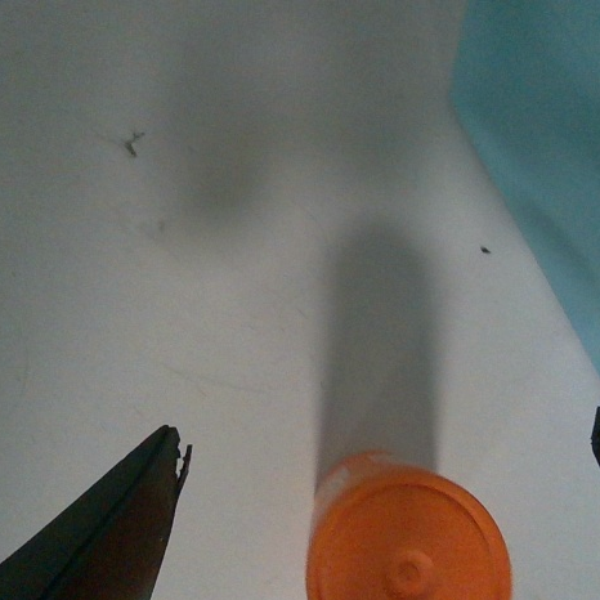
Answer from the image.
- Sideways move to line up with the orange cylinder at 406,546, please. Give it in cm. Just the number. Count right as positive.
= 0.9
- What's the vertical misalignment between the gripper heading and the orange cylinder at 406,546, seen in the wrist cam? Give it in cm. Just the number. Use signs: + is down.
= 2.6
